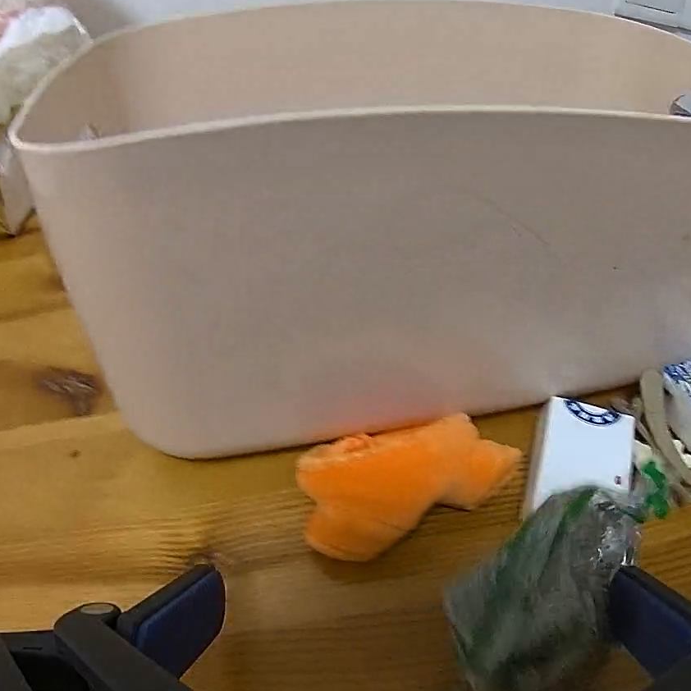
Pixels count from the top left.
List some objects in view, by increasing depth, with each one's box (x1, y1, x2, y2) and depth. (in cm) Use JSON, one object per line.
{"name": "orange plush toy", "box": [296, 414, 521, 561], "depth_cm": 16.5}
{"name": "small white box", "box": [522, 397, 635, 517], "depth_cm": 19.1}

